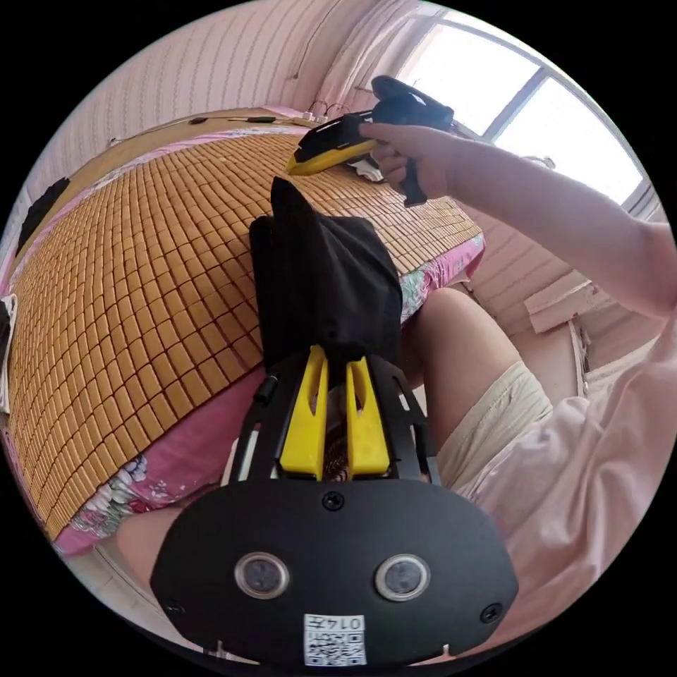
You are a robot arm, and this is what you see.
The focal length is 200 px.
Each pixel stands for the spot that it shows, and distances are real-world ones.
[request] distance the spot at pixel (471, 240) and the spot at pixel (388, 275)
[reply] Approx. 0.54 m
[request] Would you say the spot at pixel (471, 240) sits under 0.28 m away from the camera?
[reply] Nope
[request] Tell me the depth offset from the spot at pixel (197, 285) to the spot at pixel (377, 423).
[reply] Approx. -0.14 m
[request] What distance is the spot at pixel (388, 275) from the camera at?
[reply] Approx. 0.30 m
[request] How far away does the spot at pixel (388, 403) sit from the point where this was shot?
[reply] Approx. 0.08 m
